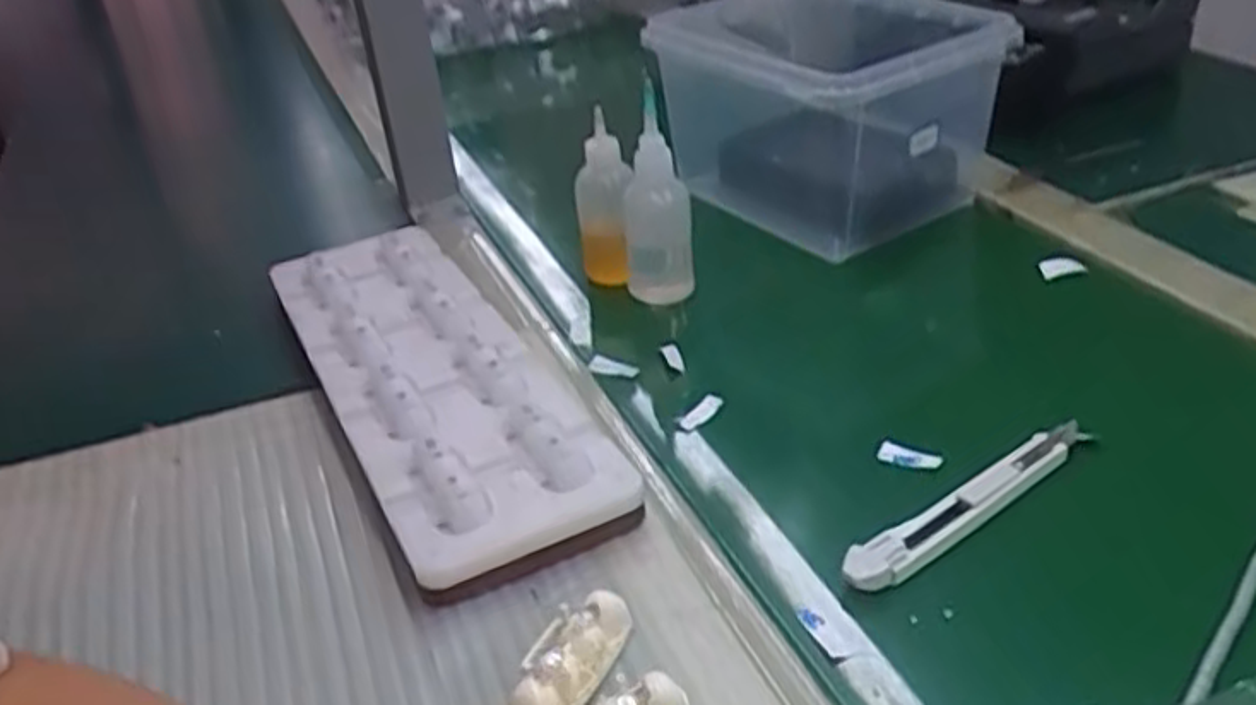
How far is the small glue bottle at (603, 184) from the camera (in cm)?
62.0
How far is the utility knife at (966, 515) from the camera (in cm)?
42.5
